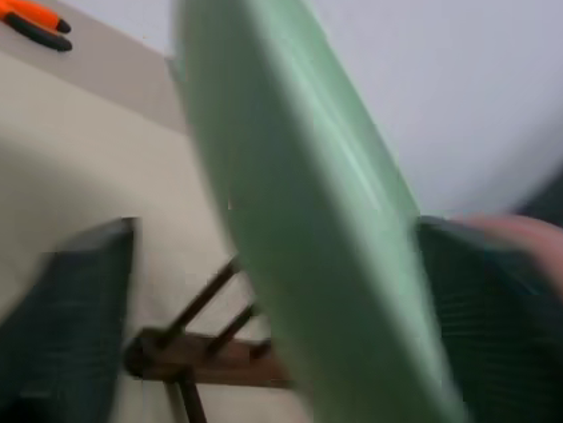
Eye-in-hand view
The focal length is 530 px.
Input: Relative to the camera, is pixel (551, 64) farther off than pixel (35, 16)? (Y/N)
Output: Y
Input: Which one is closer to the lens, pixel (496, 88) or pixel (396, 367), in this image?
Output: pixel (396, 367)
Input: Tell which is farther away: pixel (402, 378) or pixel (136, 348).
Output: pixel (136, 348)
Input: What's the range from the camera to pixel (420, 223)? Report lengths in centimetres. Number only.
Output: 9.6
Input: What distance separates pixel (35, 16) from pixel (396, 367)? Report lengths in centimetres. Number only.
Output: 52.2
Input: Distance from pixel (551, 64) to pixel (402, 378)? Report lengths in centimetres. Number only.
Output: 101.1
